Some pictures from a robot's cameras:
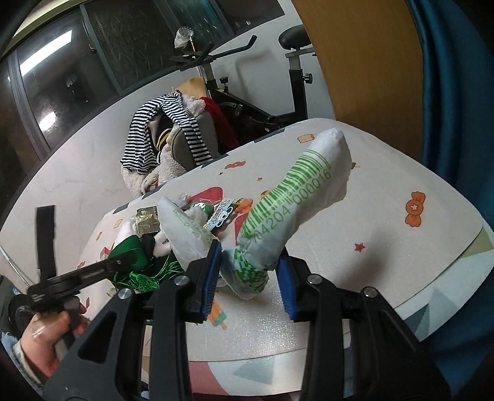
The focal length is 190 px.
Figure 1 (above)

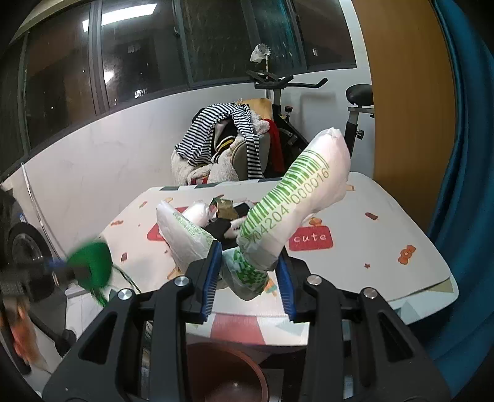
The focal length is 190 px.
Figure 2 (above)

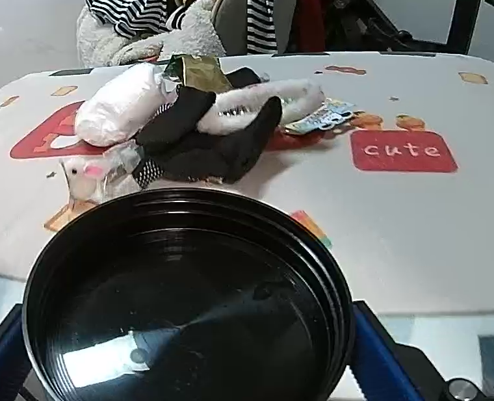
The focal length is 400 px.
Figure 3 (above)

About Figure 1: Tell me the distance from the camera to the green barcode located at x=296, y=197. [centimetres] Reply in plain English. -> By my estimate, the green barcode located at x=296, y=197 is 9.2 cm from the camera.
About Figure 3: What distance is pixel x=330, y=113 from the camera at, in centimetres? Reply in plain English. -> Seen from the camera, pixel x=330, y=113 lies at a depth of 38.7 cm.
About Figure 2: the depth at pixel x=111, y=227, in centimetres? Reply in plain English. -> From where the picture was taken, pixel x=111, y=227 is about 56.6 cm away.
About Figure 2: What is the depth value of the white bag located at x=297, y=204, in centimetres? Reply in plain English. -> The depth of the white bag located at x=297, y=204 is 9.1 cm.
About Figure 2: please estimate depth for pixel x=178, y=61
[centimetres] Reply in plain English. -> The range from the camera to pixel x=178, y=61 is 118.9 cm.
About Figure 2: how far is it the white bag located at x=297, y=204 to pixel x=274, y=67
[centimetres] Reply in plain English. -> The Euclidean distance from the white bag located at x=297, y=204 to pixel x=274, y=67 measures 190.9 cm.
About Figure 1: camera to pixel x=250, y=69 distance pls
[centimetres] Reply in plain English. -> The distance between the lens and pixel x=250, y=69 is 110.0 cm.
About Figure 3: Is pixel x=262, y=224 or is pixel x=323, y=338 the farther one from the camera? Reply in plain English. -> Of pixel x=262, y=224 and pixel x=323, y=338, the one farther from the camera is pixel x=262, y=224.
